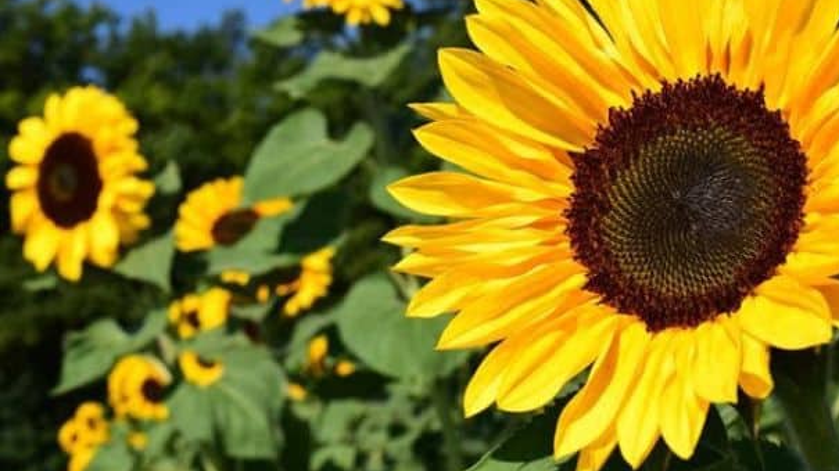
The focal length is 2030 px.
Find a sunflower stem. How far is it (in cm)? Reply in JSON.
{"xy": [809, 407], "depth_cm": 56.3}
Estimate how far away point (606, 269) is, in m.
0.590
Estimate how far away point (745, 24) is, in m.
0.565
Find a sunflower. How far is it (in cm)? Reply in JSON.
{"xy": [677, 173], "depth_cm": 60.1}
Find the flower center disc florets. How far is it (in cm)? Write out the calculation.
Position in the image: (685, 202)
Edges: (610, 302), (763, 97)
Apparent size = √((763 - 610)² + (302 - 97)²) = 256 px
True size ≈ 7.4 cm
Distance from the camera = focal length × true size / apparent size = 2030 × 7.4 / 256 = 58.7 cm
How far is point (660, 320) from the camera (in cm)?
57.0
